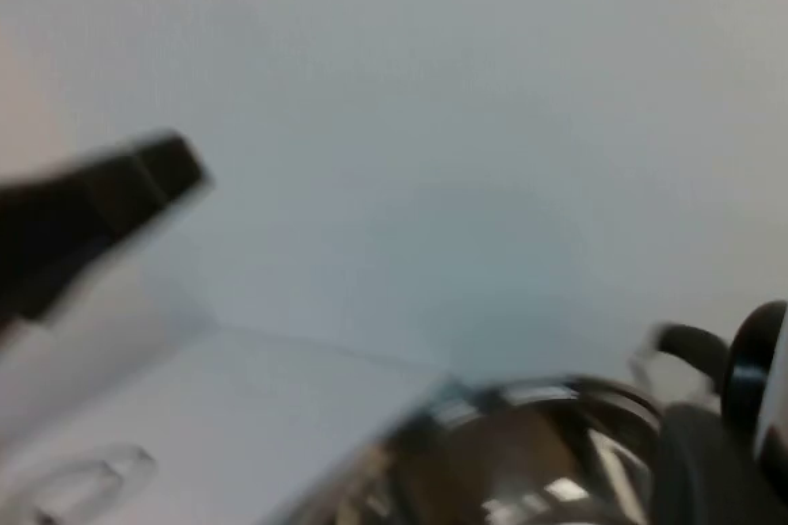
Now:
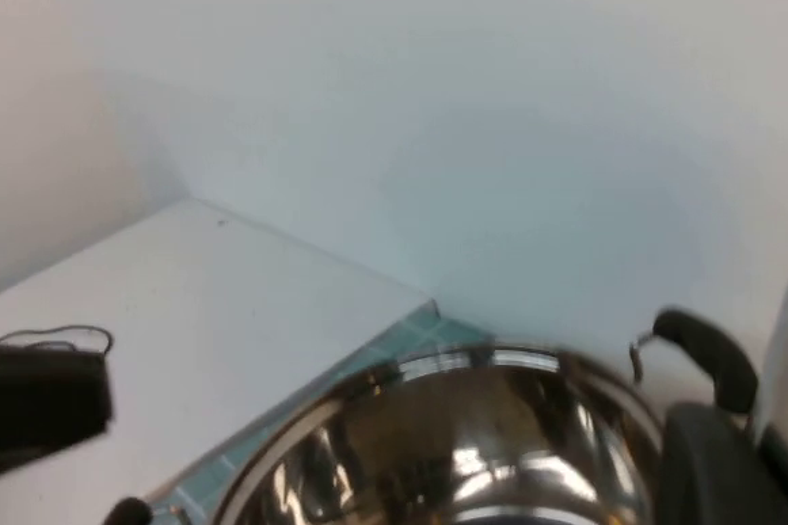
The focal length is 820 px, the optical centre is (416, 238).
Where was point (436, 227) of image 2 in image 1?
[452, 304]
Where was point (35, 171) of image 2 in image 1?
[74, 318]
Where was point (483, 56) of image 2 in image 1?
[472, 144]
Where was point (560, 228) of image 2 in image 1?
[563, 283]
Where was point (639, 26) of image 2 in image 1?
[597, 98]
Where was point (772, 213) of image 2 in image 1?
[738, 235]
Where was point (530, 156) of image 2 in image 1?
[526, 223]
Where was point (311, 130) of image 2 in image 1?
[327, 237]
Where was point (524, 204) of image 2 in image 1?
[527, 267]
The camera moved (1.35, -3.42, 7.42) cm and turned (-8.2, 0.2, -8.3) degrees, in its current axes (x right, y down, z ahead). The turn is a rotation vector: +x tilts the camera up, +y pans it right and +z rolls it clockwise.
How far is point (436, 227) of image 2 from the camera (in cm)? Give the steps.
In image 1: (452, 304)
Lens distortion: small
Corrected for the turn = (452, 304) rotated by (8.2, -0.2, 8.3) degrees = (448, 191)
Shift in y = 191 - 227 = -36 px
Pixels from centre = 191 - 238 = -47 px
Depth = (focal length * move down - pixels from centre * move ahead) / shift = (820 * (-3.42) - (-47) * 7.42) / (-36) = (-2804.4 - (-348.74)) / (-36) = -2455.66 / (-36) = 68.2 cm
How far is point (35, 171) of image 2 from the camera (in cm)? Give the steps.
In image 1: (74, 318)
Lens distortion: small
Corrected for the turn = (74, 318) rotated by (8.2, -0.2, 8.3) degrees = (71, 150)
Shift in x = 71 - 35 = 36 px
Pixels from centre = 71 - 416 = -345 px
Depth = (focal length * move right - pixels from centre * move ahead) / shift = (820 * 1.35 - (-345) * 7.42) / 36 = (1107 - (-2559.9)) / 36 = 3666.9 / 36 = 101.9 cm
